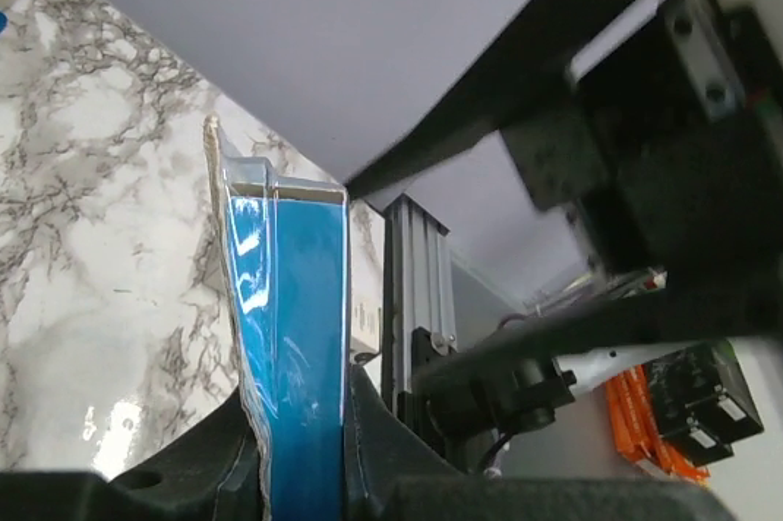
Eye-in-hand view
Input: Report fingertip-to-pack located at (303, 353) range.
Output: about 5.3 cm
